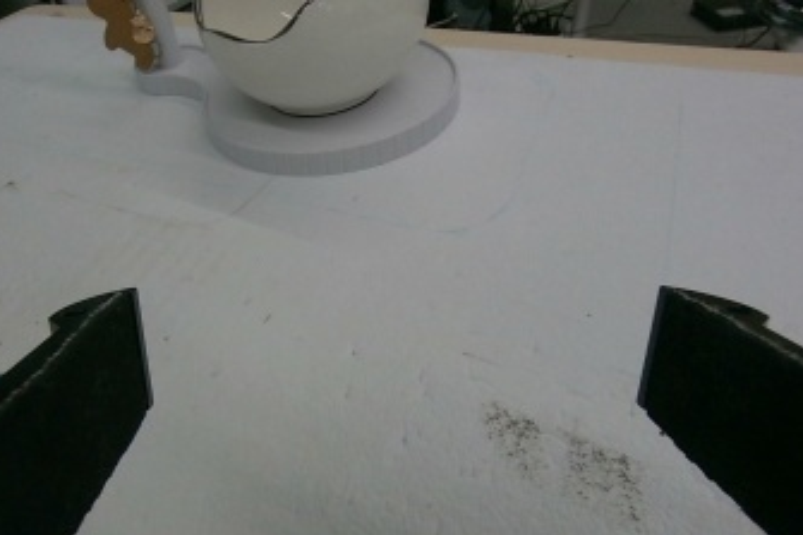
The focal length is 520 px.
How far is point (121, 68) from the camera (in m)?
0.44
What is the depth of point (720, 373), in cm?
7.7
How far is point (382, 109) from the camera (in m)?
0.31
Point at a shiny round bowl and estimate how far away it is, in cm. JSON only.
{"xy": [308, 53], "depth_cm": 25.9}
